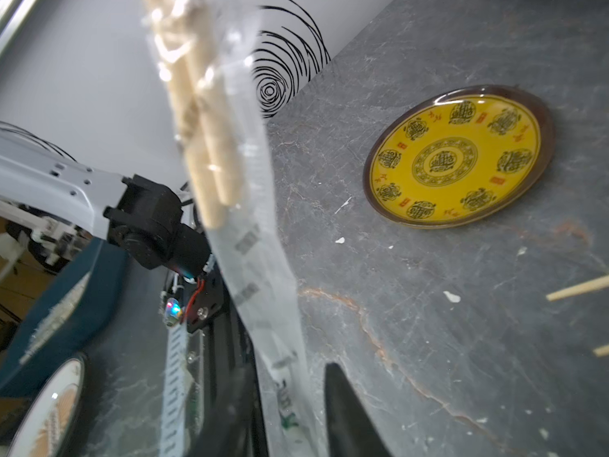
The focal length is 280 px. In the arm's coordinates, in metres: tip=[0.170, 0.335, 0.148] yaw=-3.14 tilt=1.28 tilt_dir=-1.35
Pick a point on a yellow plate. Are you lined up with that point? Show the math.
Yellow plate: at (463, 154)
Going straight down, the gripper lands at: (288, 377)
Gap right in the image ≈ 0.102 m
Gap up in the image ≈ 0.187 m
Image right, in the arm's axes = (cos(yaw), sin(yaw)) = (cos(-3.14), sin(-3.14)) = (-1.000, -0.002)
Image up, in the arm's axes = (-sin(yaw), cos(yaw)) = (0.002, -1.000)
Move = gap right × image right + gap up × image up = 0.102 × (-1.000, -0.002) + 0.187 × (0.002, -1.000) = (-0.102, -0.187) m
Target = tip + move = (0.170, 0.335) + (-0.102, -0.187) = (0.068, 0.148) m
Distance to move = √((-0.102)² + (-0.187)²) = 0.213 m
Lined up (within 0.02 m)? 0.213 ≥ 0.02, so no
